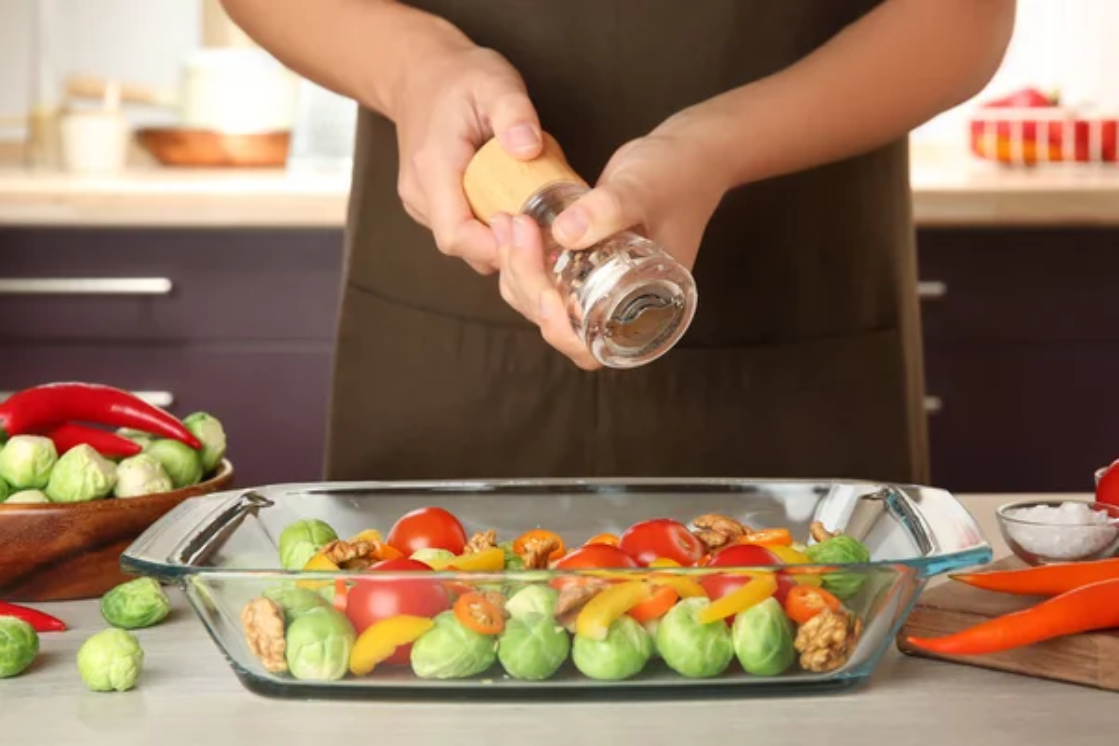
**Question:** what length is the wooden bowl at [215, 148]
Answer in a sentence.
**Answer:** Physically, the wooden bowl at [215, 148] is about 15.8 cm in length.

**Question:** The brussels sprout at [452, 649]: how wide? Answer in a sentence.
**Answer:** A grasp on the brussels sprout at [452, 649] requires a jaw opening of about 3.5 cm.

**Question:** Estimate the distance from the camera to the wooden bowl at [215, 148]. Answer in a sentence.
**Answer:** The z-distance from the camera to the wooden bowl at [215, 148] is 270.8 cm.

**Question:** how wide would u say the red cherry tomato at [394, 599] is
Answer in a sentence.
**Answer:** A grasp on the red cherry tomato at [394, 599] requires a jaw opening of about 4.2 cm.

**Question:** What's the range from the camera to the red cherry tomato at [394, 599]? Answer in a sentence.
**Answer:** The camera is separated from the red cherry tomato at [394, 599] by 105.5 cm.

